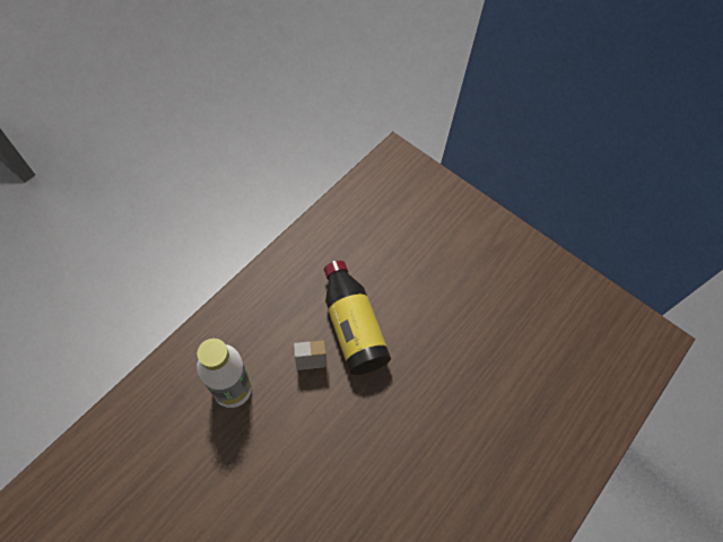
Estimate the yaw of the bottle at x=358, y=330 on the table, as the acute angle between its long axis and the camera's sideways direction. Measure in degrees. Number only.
71
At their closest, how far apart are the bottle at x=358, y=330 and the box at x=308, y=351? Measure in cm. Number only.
2
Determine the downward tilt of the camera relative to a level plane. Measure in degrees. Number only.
63
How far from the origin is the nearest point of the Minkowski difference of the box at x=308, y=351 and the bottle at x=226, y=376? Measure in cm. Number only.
6
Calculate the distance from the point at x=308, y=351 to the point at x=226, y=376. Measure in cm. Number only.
11
